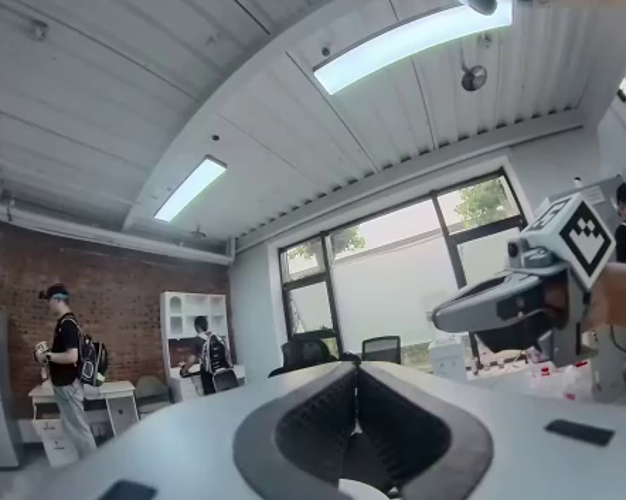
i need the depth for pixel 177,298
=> ~2944 mm
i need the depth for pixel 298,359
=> ~1248 mm
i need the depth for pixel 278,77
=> ~1319 mm
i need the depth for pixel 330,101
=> ~1550 mm
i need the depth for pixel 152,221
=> ~2887 mm
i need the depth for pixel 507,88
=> ~1207 mm
